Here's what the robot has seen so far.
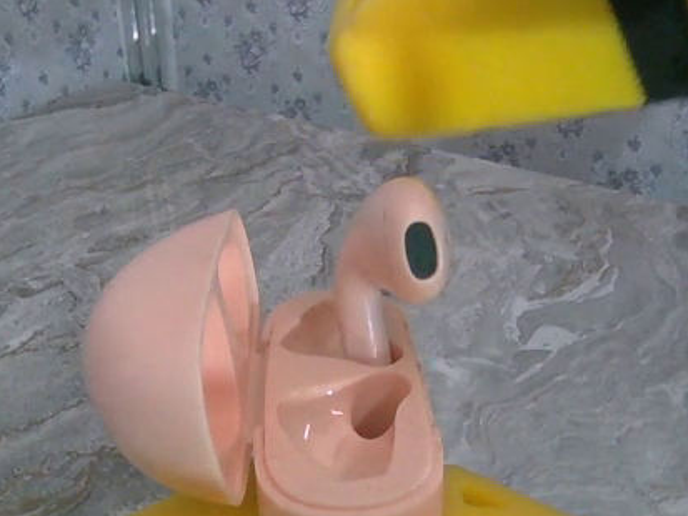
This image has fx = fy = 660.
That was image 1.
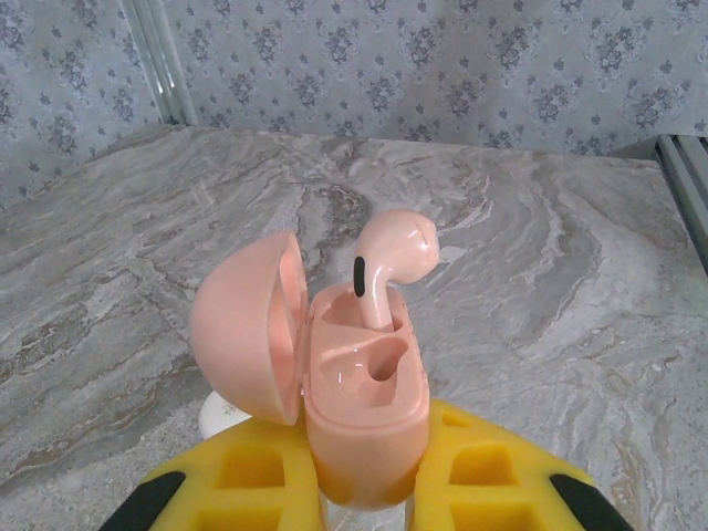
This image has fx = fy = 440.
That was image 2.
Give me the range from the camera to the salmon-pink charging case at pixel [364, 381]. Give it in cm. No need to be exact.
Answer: Maybe 8 cm.
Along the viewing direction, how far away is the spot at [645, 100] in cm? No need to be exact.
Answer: 53 cm from the camera.
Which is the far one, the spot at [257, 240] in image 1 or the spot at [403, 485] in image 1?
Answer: The spot at [257, 240] in image 1, I'd say.
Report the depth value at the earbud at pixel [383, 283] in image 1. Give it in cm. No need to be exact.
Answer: Approximately 8 cm.
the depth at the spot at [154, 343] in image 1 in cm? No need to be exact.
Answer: It's roughly 6 cm from the lens.
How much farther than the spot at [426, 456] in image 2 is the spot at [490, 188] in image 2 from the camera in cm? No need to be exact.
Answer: 40 cm behind.
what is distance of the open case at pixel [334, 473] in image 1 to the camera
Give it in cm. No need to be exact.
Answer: It's 7 cm away.
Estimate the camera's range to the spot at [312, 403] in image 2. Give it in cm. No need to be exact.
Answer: I'd estimate 7 cm.
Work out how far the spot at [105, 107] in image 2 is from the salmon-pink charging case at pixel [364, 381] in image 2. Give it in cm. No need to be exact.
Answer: Around 71 cm, point to point.
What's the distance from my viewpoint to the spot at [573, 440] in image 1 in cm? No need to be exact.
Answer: Roughly 31 cm from the viewpoint.
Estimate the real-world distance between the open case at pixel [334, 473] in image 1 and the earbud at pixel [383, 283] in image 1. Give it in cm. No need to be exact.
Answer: I get 2 cm.
